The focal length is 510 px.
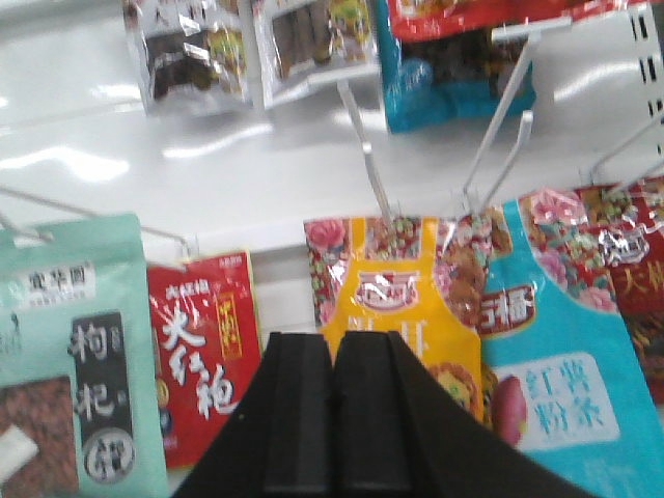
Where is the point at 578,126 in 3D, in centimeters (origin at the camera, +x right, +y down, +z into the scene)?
(27.6, -11.8, 57.4)

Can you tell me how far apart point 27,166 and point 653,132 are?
0.748 metres

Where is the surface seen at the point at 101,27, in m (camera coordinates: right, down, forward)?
(-0.297, -0.264, 0.663)

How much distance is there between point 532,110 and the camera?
0.583 m

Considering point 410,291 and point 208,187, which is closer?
point 410,291

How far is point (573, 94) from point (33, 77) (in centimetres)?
66.8

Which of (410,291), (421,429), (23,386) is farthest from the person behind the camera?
(410,291)

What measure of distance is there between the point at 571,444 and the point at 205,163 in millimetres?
486

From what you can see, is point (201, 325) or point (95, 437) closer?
point (95, 437)

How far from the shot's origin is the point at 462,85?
21.70 inches

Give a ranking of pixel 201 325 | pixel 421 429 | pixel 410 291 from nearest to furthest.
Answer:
pixel 421 429 → pixel 410 291 → pixel 201 325

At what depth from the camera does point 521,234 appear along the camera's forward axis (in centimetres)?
48.1

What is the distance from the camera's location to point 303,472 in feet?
0.232

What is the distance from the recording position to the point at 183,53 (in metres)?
0.582

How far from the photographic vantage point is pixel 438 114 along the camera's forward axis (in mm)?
563

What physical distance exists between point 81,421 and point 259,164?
363 mm

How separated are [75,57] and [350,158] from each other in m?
0.383

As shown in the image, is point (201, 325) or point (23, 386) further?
point (201, 325)

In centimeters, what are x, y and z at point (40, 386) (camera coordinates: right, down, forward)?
(-18.4, 9.8, 32.6)

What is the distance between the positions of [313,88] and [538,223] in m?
0.281

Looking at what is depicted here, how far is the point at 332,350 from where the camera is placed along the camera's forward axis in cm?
46.9

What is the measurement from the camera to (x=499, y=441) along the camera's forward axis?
73mm

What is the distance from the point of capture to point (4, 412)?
1.051 ft
